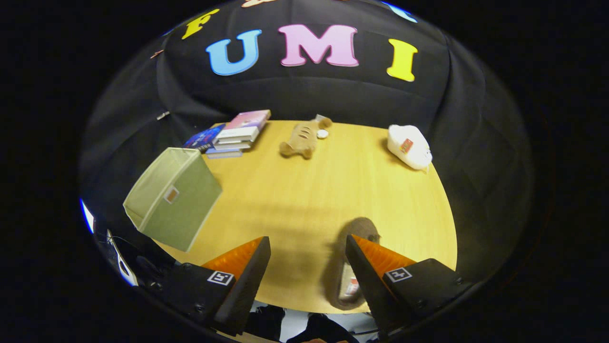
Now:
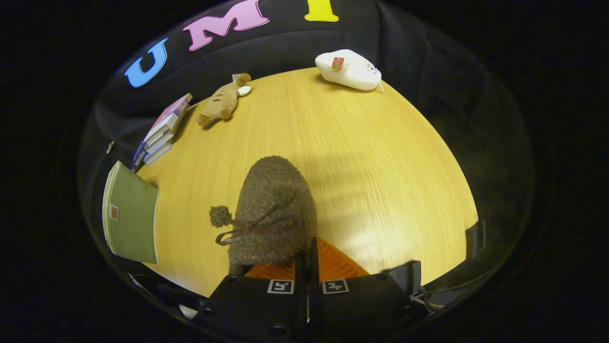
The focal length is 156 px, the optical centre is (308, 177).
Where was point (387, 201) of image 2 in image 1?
[404, 252]
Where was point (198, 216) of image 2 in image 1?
[267, 231]
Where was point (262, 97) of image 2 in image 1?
[337, 147]
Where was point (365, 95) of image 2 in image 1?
[413, 172]
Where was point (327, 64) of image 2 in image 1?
[397, 140]
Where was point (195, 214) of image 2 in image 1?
[267, 228]
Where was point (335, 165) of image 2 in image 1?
[382, 224]
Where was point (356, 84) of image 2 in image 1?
[410, 163]
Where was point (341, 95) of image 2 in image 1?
[397, 169]
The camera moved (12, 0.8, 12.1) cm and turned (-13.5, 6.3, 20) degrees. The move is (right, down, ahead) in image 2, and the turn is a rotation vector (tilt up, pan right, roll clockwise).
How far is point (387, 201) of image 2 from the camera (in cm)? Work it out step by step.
Same point in image 1: (404, 252)
Lens distortion: too large to triangulate
Estimated depth ~ 20.8 cm
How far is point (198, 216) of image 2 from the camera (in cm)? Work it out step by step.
Same point in image 1: (267, 231)
Lens distortion: too large to triangulate
Estimated depth ~ 24.0 cm
